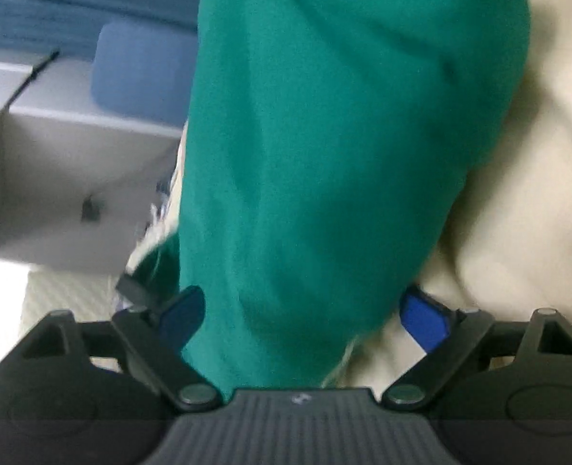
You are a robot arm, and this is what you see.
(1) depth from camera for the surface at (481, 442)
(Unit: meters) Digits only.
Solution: 0.042
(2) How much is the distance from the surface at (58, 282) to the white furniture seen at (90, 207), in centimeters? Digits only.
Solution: 46.4
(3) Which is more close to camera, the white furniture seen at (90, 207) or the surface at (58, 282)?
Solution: surface at (58, 282)
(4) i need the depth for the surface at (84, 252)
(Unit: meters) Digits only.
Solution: 1.304
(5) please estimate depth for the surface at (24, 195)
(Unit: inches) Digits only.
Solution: 52.4
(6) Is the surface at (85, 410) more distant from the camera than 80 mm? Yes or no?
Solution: no
